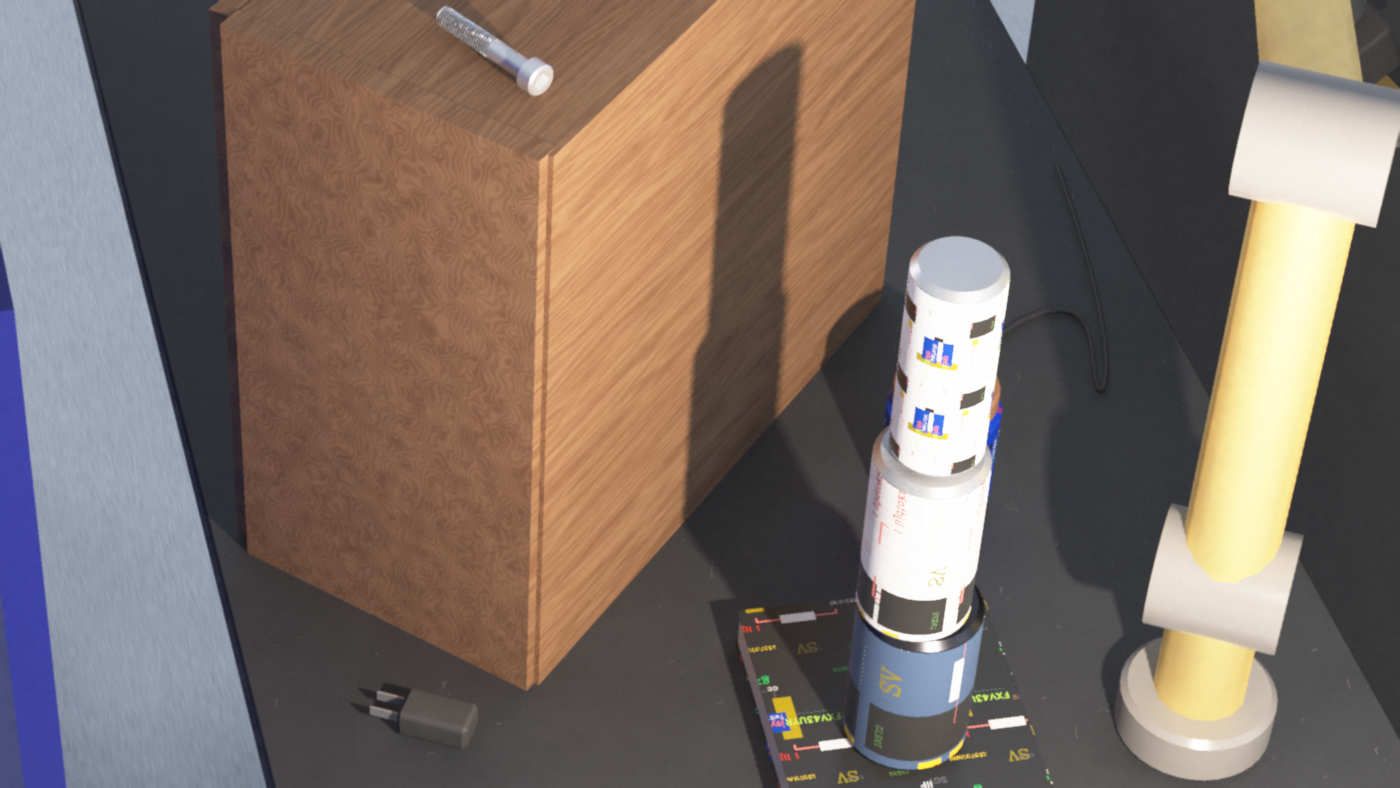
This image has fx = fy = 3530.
Query: In this picture, how far from the camera is the can at 920,546?
[1] 7.20 m [2] 3.01 m [3] 4.66 m [4] 1.95 m
Result: 4
Query: What's the distance to the charger at 431,717 from the camera position?
[1] 2.10 m [2] 4.32 m [3] 3.01 m
Result: 1
Query: Estimate the camera's range to the spot at pixel 893,33.
[1] 2.25 m [2] 4.84 m [3] 1.04 m [4] 10.44 m
Result: 1
Query: please estimate depth for the bolt at 498,52
[1] 1.91 m [2] 4.06 m
Result: 1
Query: Checking: how far is the spot at pixel 696,155 from my camera right now?
[1] 3.78 m [2] 2.04 m [3] 1.10 m
Result: 2
Query: Work out how far the spot at pixel 485,571 is from the camera's viewpoint.
[1] 0.91 m [2] 1.39 m [3] 2.10 m
Result: 3
Query: quick q: the spot at pixel 767,115 under 4.6 m from the cam?
[1] Yes [2] No
Result: 1
Query: Taking depth into account, what's the distance between the can at 920,546 and the charger at 431,717?
[1] 0.07 m [2] 0.34 m [3] 0.16 m
Result: 2
